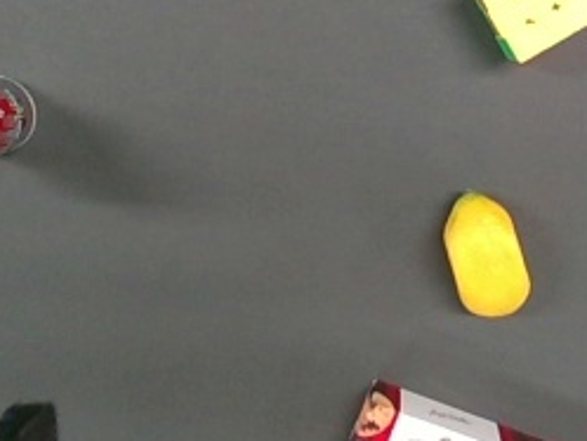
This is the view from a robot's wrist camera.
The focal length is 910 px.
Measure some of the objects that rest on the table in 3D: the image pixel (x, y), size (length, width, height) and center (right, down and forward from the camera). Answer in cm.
1. yellow lemon: [479, 237], [8.0, 4.6, 4.7], [12.7, 2.1, 60.5] cm

